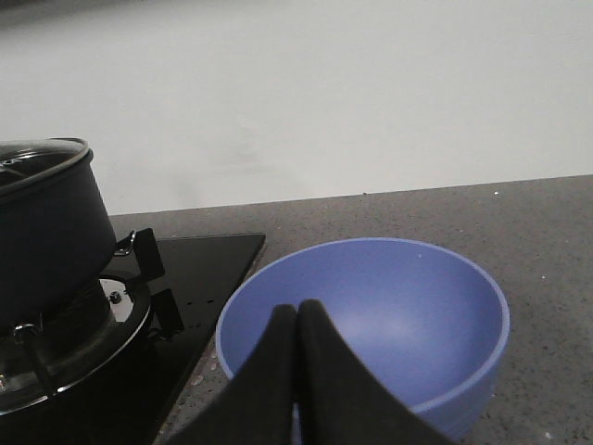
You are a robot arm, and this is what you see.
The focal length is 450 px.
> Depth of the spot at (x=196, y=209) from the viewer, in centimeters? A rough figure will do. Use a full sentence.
The spot at (x=196, y=209) appears at a camera distance of 61 cm.
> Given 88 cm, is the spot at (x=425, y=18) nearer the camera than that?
Yes.
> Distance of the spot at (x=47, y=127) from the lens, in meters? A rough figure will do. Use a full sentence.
The camera sees the spot at (x=47, y=127) at a depth of 0.60 m.
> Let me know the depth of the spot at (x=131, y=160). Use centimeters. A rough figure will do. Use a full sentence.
Seen from the camera, the spot at (x=131, y=160) lies at a depth of 61 cm.
